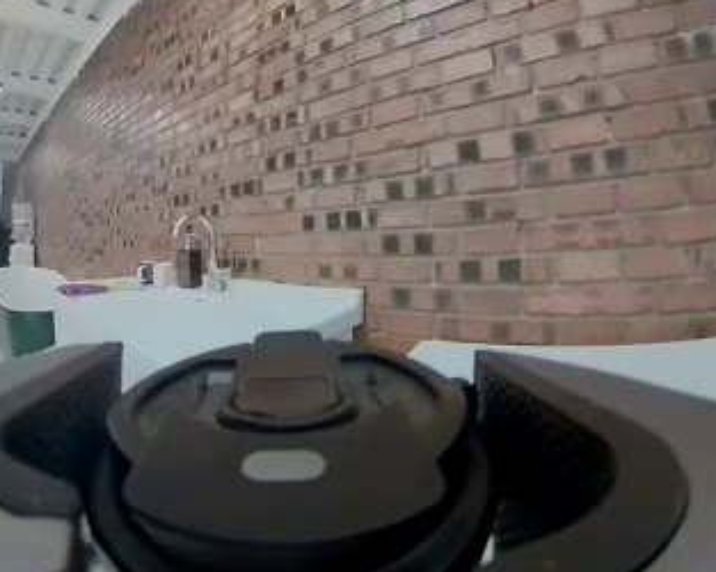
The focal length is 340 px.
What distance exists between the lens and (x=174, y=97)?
1172mm

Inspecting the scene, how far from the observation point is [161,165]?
127.7cm

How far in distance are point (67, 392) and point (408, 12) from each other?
2.926 feet

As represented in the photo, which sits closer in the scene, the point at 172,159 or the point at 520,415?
the point at 520,415

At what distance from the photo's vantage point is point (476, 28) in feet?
1.922

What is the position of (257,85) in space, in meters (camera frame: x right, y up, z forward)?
(-0.305, 0.614, 0.917)

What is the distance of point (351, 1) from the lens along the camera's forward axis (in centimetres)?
70.3

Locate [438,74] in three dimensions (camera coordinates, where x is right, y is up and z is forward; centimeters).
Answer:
(18.9, 44.1, 65.3)

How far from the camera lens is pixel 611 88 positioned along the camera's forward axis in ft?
1.649

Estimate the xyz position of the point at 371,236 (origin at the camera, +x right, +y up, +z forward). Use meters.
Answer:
(0.033, 0.113, 0.812)

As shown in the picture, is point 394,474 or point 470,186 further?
point 470,186

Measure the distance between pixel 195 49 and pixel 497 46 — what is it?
1.165 meters

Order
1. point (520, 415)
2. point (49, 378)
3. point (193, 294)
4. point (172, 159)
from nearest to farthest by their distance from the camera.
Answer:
point (49, 378)
point (520, 415)
point (193, 294)
point (172, 159)

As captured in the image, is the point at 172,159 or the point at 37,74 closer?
the point at 172,159

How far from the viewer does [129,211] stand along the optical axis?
1495 mm

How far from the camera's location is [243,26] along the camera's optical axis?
909 millimetres

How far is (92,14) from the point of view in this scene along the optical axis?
176.2cm

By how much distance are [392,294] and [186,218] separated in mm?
869

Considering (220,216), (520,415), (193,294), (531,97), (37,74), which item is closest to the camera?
(520,415)

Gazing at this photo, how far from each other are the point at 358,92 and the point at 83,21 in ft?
9.972

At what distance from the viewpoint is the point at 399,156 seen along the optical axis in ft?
2.426

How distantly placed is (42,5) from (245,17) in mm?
2522

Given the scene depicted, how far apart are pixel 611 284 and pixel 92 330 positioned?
1035 mm
